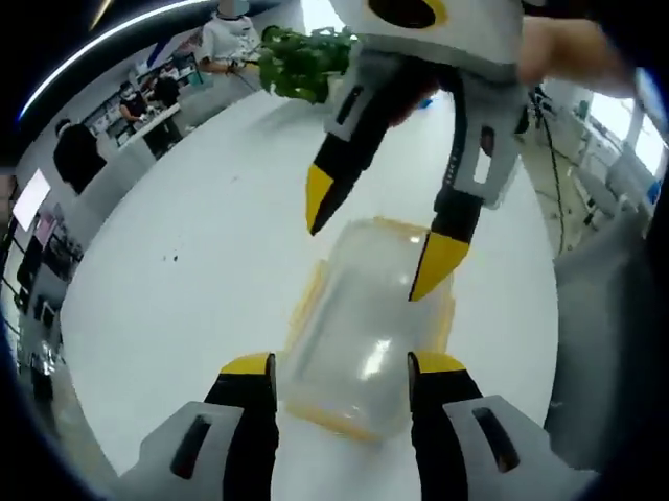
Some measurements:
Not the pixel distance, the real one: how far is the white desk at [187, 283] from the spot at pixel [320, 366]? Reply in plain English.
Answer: Measured in 3D, the distance from the white desk at [187, 283] to the spot at pixel [320, 366] is 23.0 cm.
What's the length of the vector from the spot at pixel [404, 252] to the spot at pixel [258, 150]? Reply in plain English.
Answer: The distance separating the spot at pixel [404, 252] and the spot at pixel [258, 150] is roughly 41.0 cm.
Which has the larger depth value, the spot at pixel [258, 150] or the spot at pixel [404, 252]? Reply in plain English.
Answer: When the spot at pixel [258, 150] and the spot at pixel [404, 252] are compared by camera distance, the farther is the spot at pixel [258, 150].
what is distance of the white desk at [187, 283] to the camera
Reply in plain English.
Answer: The photo places the white desk at [187, 283] at a depth of 27.1 cm.
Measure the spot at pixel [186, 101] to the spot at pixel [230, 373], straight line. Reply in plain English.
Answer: Straight-line distance, the spot at pixel [186, 101] to the spot at pixel [230, 373]: 257.4 cm.
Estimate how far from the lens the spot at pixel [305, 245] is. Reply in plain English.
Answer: The photo places the spot at pixel [305, 245] at a depth of 29.0 cm.
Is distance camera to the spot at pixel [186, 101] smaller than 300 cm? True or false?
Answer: true
